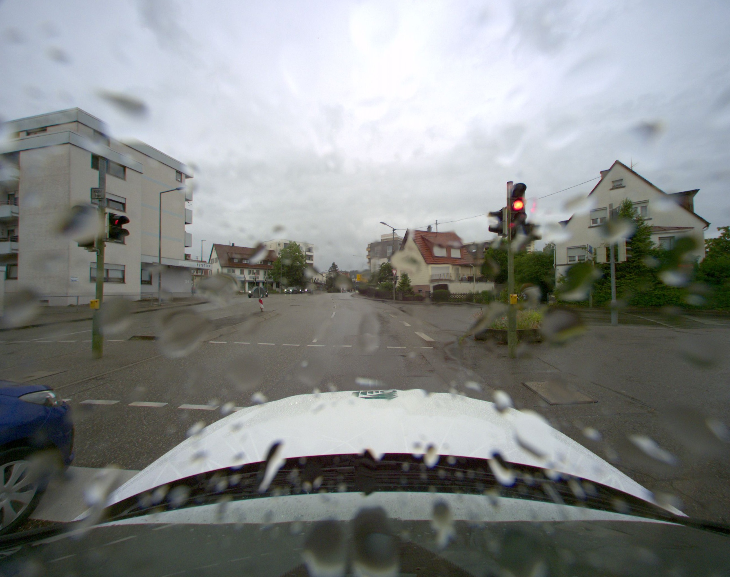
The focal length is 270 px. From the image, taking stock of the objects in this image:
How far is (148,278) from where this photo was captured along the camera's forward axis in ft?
89.8

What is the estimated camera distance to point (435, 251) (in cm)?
3372

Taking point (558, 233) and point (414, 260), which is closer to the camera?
point (558, 233)

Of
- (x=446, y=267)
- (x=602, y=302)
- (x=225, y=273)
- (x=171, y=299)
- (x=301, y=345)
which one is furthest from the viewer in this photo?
(x=225, y=273)

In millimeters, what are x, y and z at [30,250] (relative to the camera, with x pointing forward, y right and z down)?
(20776, -25833, -2744)

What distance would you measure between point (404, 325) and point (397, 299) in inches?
827

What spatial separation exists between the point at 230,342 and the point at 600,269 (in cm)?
2408

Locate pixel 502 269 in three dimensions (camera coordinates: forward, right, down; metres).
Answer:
(38.59, 18.72, -2.48)

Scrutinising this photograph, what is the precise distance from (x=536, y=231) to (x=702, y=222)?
2305cm

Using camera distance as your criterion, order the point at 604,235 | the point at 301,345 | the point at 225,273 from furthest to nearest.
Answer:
the point at 225,273
the point at 604,235
the point at 301,345

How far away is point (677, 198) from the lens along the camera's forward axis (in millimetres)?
19416

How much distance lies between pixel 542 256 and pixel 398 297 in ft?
51.6

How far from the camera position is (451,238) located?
124 ft

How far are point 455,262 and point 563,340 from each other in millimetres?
28761

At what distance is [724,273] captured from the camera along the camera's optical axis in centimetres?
1580

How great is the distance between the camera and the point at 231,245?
7556cm

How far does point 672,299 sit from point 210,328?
25.2 metres

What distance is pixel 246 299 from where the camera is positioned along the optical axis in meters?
14.4

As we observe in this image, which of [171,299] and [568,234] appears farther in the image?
[171,299]

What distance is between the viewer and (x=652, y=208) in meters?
19.7

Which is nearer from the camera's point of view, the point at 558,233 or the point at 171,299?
the point at 558,233

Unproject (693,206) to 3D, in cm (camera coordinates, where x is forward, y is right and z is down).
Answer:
(1892, 2238, -551)

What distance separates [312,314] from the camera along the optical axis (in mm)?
14822
